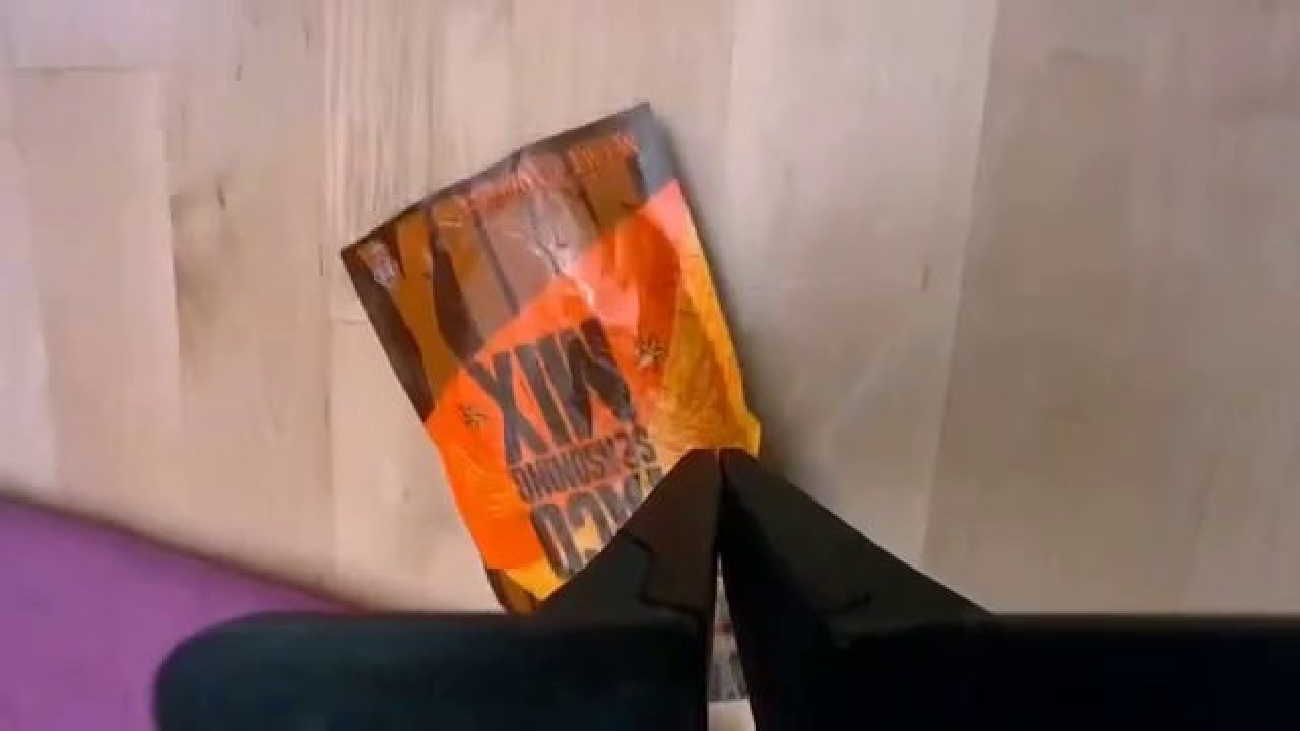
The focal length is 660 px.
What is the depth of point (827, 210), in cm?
12.6
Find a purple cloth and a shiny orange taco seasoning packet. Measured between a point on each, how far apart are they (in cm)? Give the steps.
Purple cloth: at (106, 597), depth ≈ 17.4 cm
Shiny orange taco seasoning packet: at (535, 285), depth ≈ 13.0 cm
Difference in the image plane ≈ 14.6 cm
Depth difference = 17.4 - 13.0 = 4.4 cm
Total distance = √(difference in the image plane² + depth difference²) = √(14.6² + 4.4²) = 15.2 cm
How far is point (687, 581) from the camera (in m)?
0.063
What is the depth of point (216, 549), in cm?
17.8
